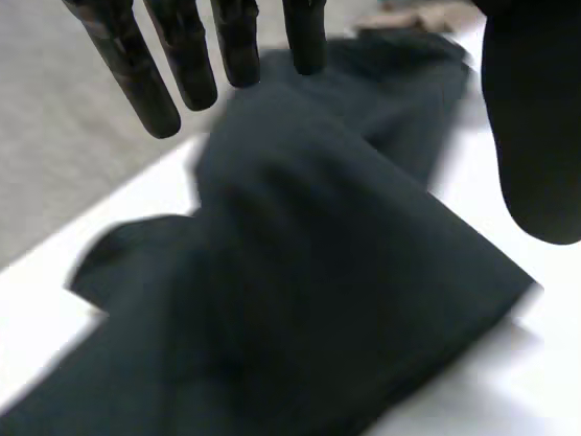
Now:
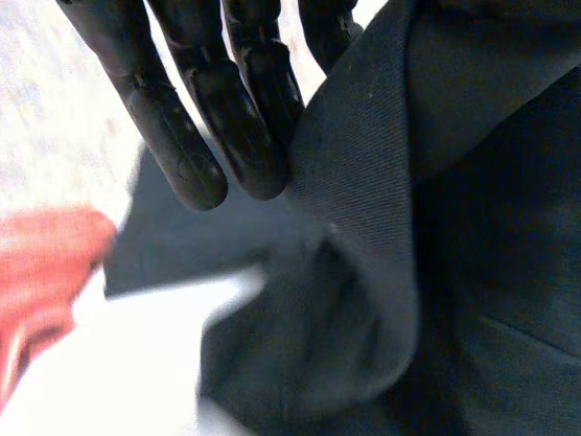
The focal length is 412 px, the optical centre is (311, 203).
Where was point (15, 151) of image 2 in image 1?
out of view
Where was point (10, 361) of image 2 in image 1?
out of view
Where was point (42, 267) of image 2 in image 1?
out of view
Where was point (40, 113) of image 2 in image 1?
out of view
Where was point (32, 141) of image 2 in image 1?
out of view
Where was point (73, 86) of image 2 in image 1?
out of view
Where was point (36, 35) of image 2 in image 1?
out of view
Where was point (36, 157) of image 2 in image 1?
out of view
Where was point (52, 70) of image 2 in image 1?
out of view
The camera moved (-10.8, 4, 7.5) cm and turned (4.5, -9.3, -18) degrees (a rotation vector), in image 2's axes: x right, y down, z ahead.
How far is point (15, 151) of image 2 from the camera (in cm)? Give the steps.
In image 1: out of view, so can't triangulate
Depth ≈ 57.2 cm
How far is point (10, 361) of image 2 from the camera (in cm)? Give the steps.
In image 1: out of view, so can't triangulate
Depth ≈ 22.0 cm
